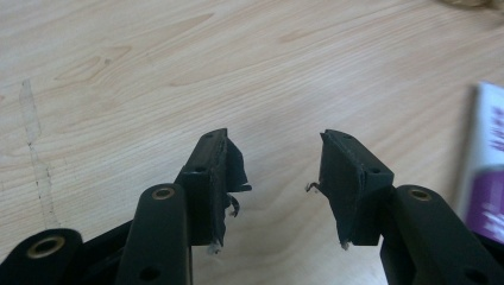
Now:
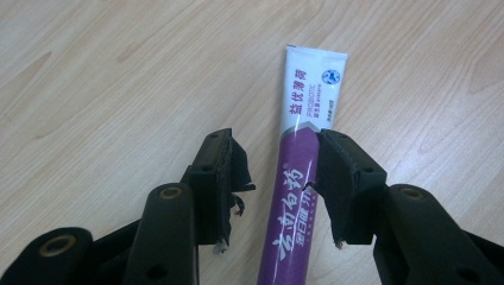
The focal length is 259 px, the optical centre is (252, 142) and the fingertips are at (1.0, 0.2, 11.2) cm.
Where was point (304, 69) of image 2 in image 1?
[501, 108]
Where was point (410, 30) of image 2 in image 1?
out of view
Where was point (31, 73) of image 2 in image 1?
[187, 25]
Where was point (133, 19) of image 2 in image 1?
[306, 10]
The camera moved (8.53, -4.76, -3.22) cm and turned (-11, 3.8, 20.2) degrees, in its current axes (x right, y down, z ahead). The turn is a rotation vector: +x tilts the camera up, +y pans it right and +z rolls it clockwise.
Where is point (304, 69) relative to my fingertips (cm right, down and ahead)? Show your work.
In image 1: (501, 108)
Lens distortion: small
With the camera's turn undone = (501, 108) rotated by (11, -3.8, -20.2) degrees = (452, -24)
Parallax in x = 452 − 304 = 148 px
Pixels from centre = 452 − 252 = 200 px
Depth = (focal length × move right − pixels from centre × move ahead) ÷ parallax = (259 × 8.53 − 200 × (-3.22)) ÷ 148 = (2209.27 − (-644)) ÷ 148 = 2853.27 ÷ 148 = 19.3 cm
Right of the camera = (x − centre x) × depth ÷ focal length = (304 − 252) × 19.3 ÷ 259 = 3.9 cm
Down from the camera = (y − centre y) × depth ÷ focal length = (69 − 142) × 19.3 ÷ 259 = -5.4 cm
Offset = (right, down, depth) − fingertips = (3.9, -5.4, 19.3) − (1.0, 0.2, 11.2) = (2.9, -5.6, 8.1) cm
Between the fingers? no
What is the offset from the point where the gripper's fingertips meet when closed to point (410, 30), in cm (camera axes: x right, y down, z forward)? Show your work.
In image 1: out of view, so can't triangulate
Depth ≈ 19.8 cm
Right of the camera ≈ 12.3 cm
Down from the camera ≈ -8.7 cm
Offset = (right, down, depth) − fingertips = (12.3, -8.7, 19.8) − (1.0, 0.2, 11.2) = (11.3, -8.9, 8.6) cm
Between the fingers? no
